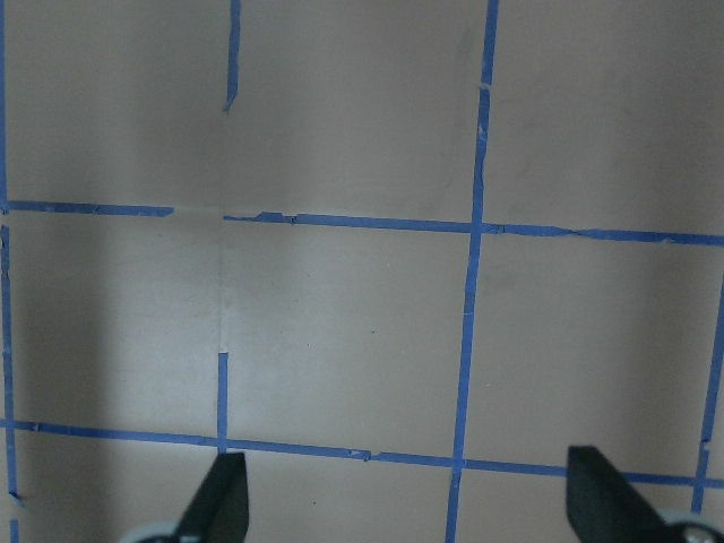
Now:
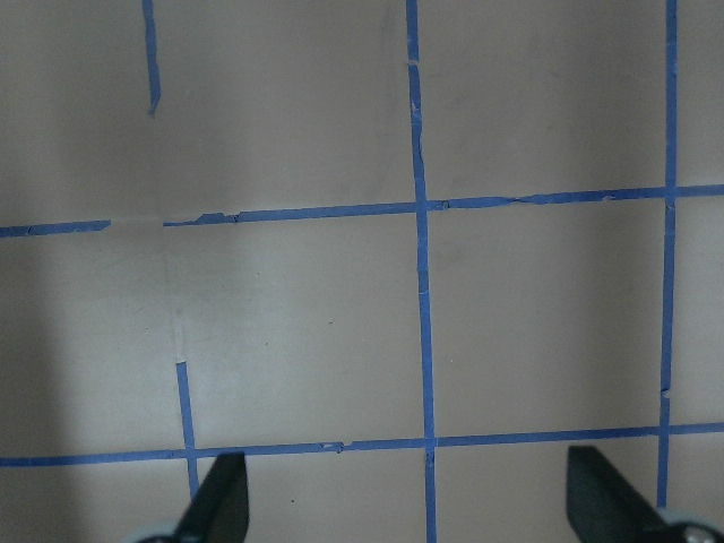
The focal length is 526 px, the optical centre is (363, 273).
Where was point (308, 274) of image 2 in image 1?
[356, 282]
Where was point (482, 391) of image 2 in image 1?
[516, 419]
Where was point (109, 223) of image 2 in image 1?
[172, 210]
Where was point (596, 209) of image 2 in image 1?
[654, 250]
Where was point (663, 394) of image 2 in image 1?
[703, 445]
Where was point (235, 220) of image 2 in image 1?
[293, 221]
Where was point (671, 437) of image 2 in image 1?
[706, 490]
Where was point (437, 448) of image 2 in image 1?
[464, 470]
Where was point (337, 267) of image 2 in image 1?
[386, 278]
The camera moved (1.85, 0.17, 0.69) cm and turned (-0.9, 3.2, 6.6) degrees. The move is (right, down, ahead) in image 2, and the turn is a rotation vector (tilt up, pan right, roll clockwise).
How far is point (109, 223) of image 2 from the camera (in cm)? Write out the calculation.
Same point in image 1: (172, 210)
Lens distortion: small
Without the rotation = (172, 210) rotated by (0.9, -3.2, -6.6) degrees = (131, 225)
Disparity in x = 131 - 109 = 22 px
Pixels from centre = 131 - 363 = -232 px
Depth = (focal length * move right - pixels from centre * move ahead) / disparity = (526 * 1.85 - (-232) * 0.69) / 22 = (973.1 - (-160.08)) / 22 = 1133.18 / 22 = 51.5 cm
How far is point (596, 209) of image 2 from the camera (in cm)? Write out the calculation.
Same point in image 1: (654, 250)
Lens distortion: small
Without the rotation = (654, 250) rotated by (0.9, -3.2, -6.6) degrees = (612, 212)
Disparity in x = 612 - 596 = 16 px
Pixels from centre = 612 - 363 = 249 px
Depth = (focal length * move right - pixels from centre * move ahead) / disparity = (526 * 1.85 - 249 * 0.69) / 16 = (973.1 - 171.81) / 16 = 801.29 / 16 = 50.1 cm
